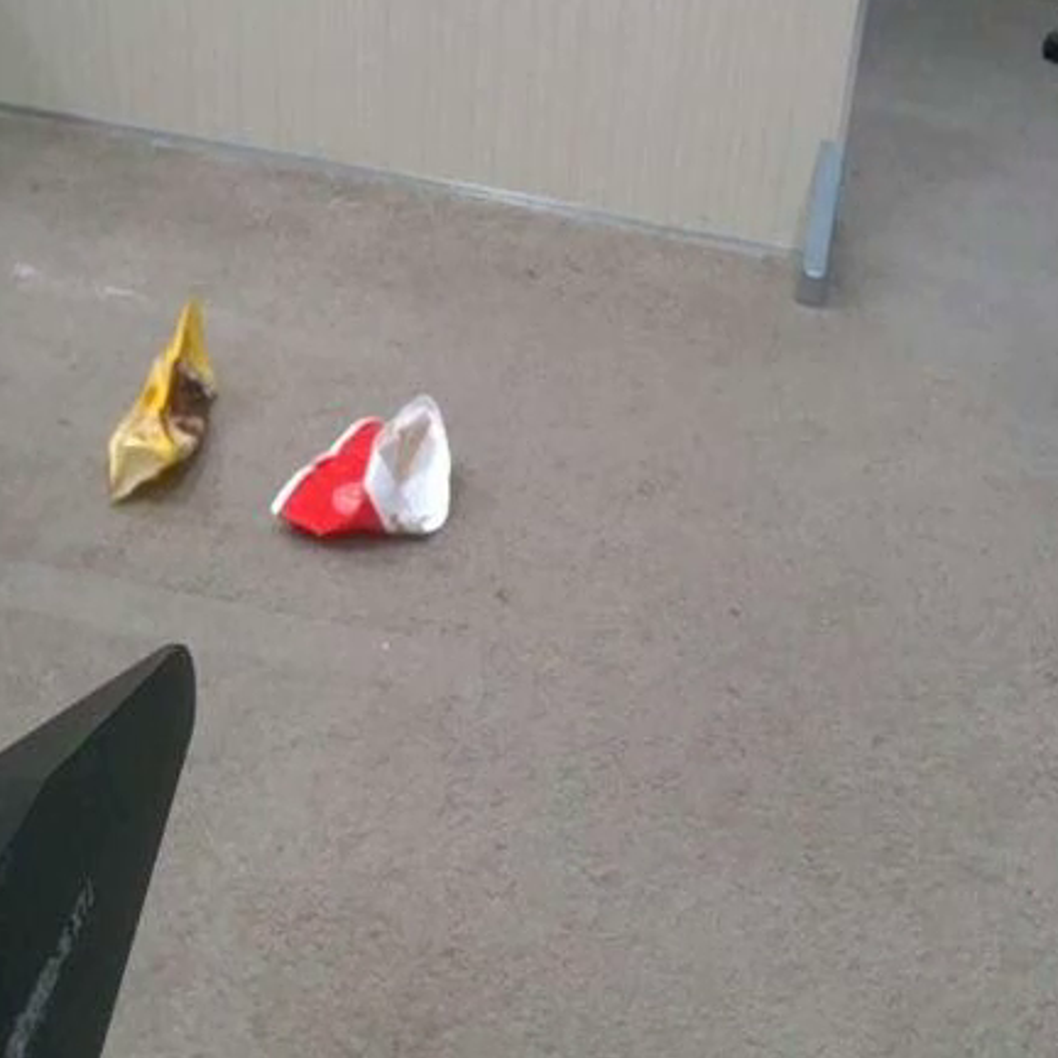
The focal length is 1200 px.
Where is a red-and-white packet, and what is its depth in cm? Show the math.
Position in the image: (371, 478)
Edges: (304, 466), (451, 466)
Span in the image = 451 - 304 = 147 px
Actual span: about 11.7 cm
Distance = focal length * actual span / span in the image = 1200 * 11.7 / 147 = 95.5 cm
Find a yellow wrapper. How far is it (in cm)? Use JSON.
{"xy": [160, 417], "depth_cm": 97.8}
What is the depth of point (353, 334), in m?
1.184
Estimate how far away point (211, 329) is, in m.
1.154
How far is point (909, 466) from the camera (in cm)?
112.8
